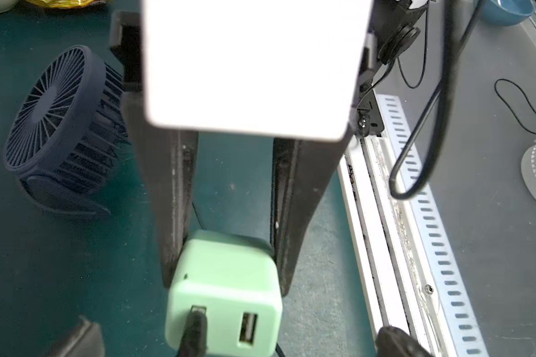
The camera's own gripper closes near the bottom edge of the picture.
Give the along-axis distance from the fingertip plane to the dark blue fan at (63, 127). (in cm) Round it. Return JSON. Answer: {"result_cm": 18}
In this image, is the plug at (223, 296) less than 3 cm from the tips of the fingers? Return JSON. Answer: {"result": true}
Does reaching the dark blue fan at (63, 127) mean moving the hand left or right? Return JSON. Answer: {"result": "left"}
